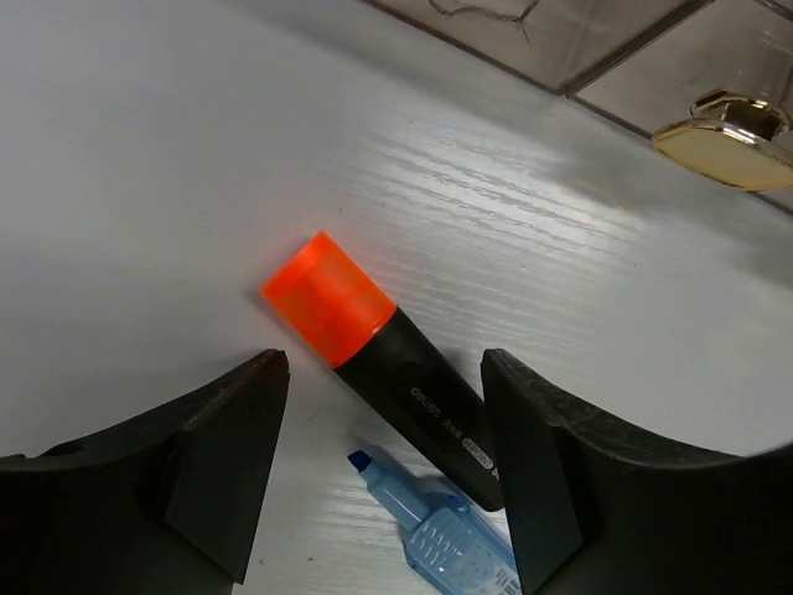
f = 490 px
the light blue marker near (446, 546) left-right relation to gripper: right
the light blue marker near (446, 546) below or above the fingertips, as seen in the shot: below
